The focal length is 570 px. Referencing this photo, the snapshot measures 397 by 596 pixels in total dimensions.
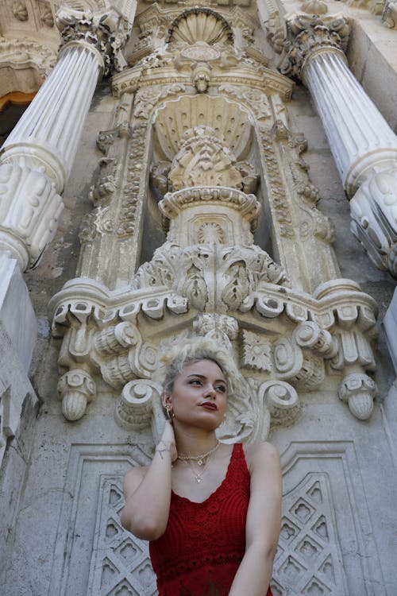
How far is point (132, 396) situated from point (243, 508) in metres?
1.60

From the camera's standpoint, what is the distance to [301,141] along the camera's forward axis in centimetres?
673

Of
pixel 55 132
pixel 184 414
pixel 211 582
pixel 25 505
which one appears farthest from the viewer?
pixel 55 132

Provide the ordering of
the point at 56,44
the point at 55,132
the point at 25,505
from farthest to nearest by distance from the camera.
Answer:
the point at 56,44 → the point at 55,132 → the point at 25,505

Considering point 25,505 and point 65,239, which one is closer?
point 25,505

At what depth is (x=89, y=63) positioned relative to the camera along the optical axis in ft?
21.9

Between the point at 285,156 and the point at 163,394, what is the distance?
15.0 feet

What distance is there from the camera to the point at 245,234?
16.9 feet

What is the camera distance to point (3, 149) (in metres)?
4.74

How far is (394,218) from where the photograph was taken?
13.0 ft

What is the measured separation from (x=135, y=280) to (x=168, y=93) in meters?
4.11

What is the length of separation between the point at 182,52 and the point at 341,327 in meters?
5.70

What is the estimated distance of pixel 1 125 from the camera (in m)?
8.88

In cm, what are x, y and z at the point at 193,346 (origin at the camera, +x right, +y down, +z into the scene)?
(-2, 22, 257)

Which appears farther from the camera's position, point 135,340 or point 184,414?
point 135,340

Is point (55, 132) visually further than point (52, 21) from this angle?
No

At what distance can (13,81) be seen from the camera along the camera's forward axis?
28.6 feet

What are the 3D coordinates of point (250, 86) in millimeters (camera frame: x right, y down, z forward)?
(711, -2894, 7801)

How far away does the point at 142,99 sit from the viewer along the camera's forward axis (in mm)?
7488

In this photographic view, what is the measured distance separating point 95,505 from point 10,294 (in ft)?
4.37

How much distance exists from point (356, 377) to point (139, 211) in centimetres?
274

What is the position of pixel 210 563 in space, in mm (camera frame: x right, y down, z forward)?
(43, 923, 1988)

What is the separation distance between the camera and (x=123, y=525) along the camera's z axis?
6.78 feet
